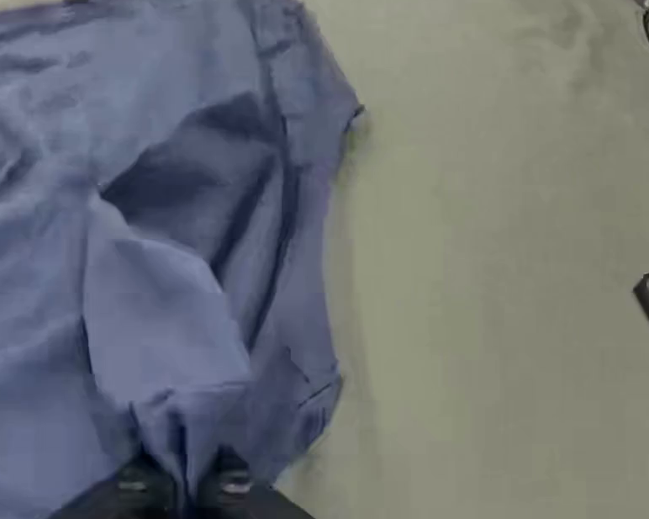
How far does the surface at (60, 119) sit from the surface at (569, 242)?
27.8 cm.
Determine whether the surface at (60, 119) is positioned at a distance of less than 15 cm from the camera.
No.
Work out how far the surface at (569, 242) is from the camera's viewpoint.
23.3 cm.
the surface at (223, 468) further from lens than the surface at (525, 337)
No.
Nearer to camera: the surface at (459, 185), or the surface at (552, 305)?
The surface at (552, 305).
